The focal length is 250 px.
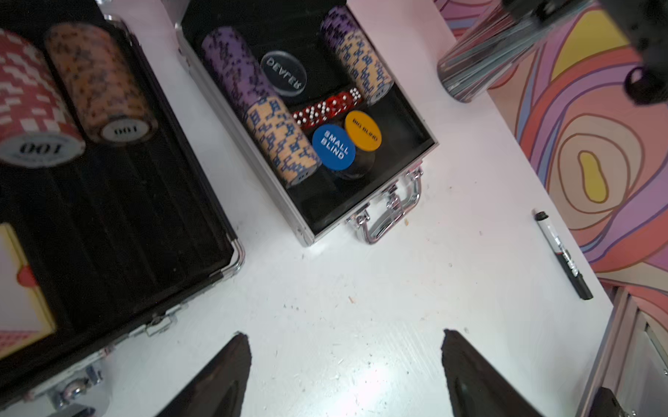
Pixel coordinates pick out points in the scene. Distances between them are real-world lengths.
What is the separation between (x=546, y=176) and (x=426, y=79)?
324mm

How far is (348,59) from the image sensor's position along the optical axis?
0.914ft

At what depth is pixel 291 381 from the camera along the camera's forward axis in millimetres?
202

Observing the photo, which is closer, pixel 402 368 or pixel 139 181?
pixel 139 181

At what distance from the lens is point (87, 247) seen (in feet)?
0.56

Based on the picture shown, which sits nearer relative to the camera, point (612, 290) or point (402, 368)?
point (402, 368)

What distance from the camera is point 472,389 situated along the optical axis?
6.8 cm

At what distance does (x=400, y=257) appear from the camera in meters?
0.27

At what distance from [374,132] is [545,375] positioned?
1.194 ft

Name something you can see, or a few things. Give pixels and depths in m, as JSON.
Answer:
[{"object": "smaller silver case", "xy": [240, 116], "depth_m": 0.215}, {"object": "black marker", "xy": [563, 255], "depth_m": 0.377}, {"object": "striped cup", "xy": [482, 67], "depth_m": 0.349}]

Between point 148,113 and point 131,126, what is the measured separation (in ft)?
0.05

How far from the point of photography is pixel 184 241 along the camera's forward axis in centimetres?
19.2

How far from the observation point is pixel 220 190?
22.0cm

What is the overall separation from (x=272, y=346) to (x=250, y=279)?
0.05 metres

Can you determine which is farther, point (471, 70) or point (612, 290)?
point (612, 290)

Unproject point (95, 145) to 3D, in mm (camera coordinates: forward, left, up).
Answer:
(185, 172, 43)

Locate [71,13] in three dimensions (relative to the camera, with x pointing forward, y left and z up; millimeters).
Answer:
(179, 183, 127)

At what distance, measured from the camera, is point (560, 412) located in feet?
0.99
